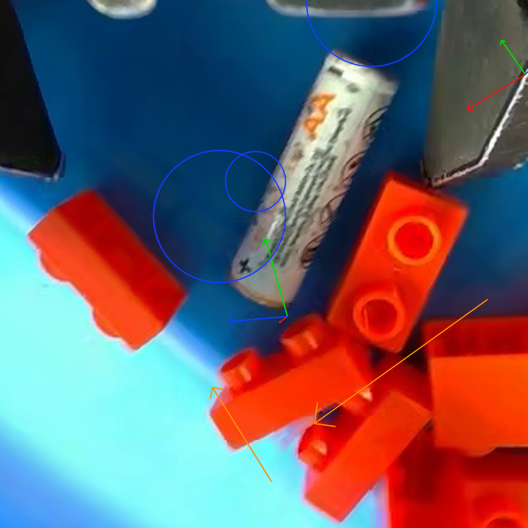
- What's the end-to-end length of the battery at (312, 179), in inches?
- 2 inches
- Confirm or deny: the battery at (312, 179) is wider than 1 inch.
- No
